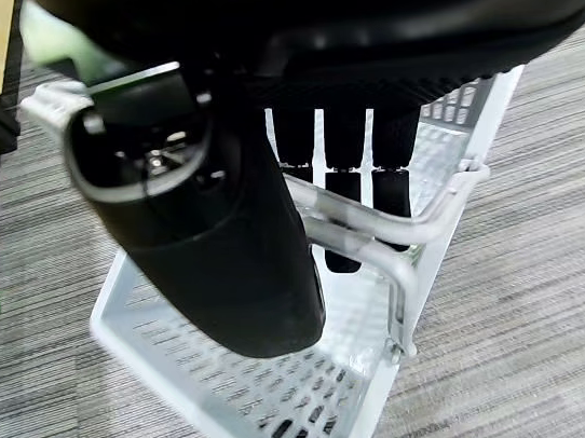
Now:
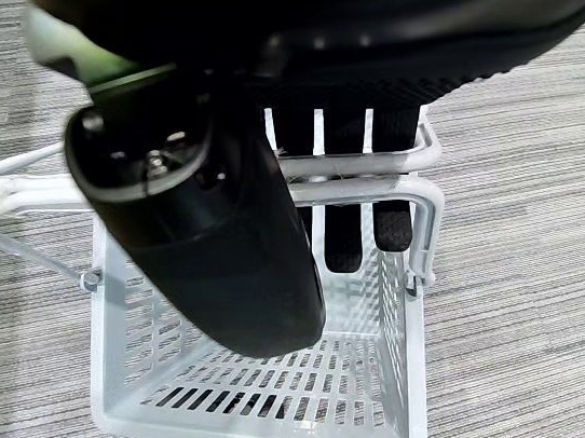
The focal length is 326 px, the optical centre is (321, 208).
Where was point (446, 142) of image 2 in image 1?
[489, 138]
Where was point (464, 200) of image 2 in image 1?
[521, 194]
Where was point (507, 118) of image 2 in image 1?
[549, 103]
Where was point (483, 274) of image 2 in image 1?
[557, 270]
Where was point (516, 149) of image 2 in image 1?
[565, 133]
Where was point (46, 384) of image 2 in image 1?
[137, 431]
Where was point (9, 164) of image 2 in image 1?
hidden
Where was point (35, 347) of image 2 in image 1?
[122, 395]
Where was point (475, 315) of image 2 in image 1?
[556, 314]
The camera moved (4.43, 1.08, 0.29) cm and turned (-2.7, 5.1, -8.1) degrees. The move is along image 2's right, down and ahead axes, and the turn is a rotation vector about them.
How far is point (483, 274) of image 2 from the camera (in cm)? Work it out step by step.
Match in image 1: (557, 270)
Lens distortion: small
Without the rotation = (557, 270) rotated by (2.7, -5.1, 8.1) degrees = (504, 280)
Shift in x = 504 - 483 = 21 px
Pixels from centre = 504 - 321 = 183 px
Depth = (focal length * move right - pixels from centre * move ahead) / shift = (326 * 4.43 - 183 * 0.29) / 21 = (1444.18 - 53.07) / 21 = 1391.11 / 21 = 66.2 cm
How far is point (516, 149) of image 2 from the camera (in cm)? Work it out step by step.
Match in image 1: (565, 133)
Lens distortion: small
Without the rotation = (565, 133) rotated by (2.7, -5.1, 8.1) degrees = (533, 153)
Shift in x = 533 - 516 = 17 px
Pixels from centre = 533 - 321 = 212 px
Depth = (focal length * move right - pixels from centre * move ahead) / shift = (326 * 4.43 - 212 * 0.29) / 17 = (1444.18 - 61.48) / 17 = 1382.7 / 17 = 81.3 cm
